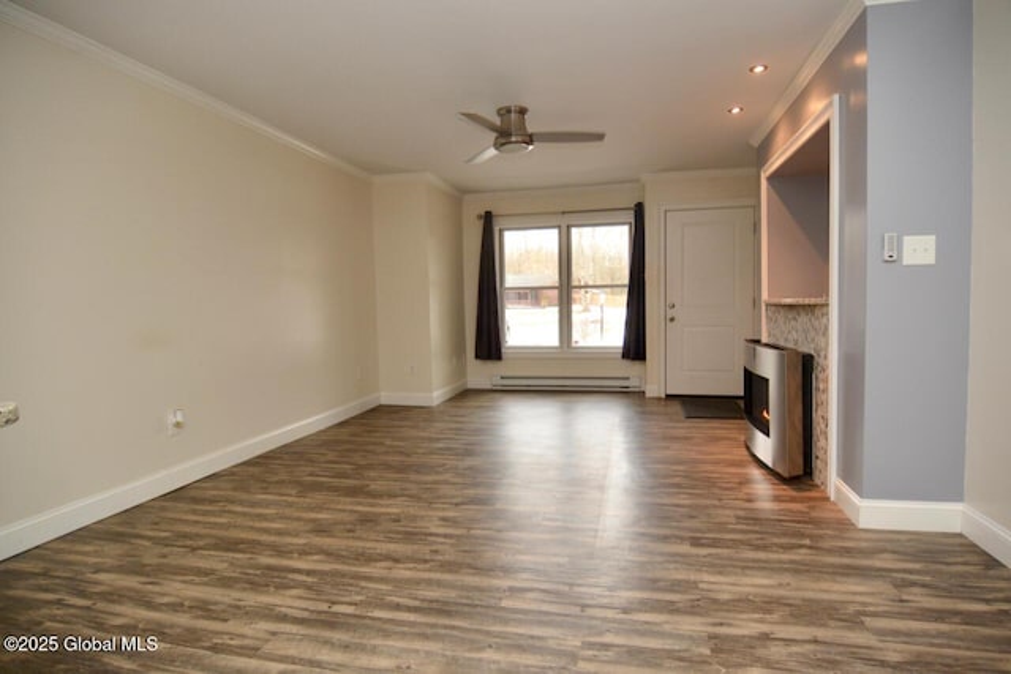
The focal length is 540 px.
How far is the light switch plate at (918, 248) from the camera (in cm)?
240.4
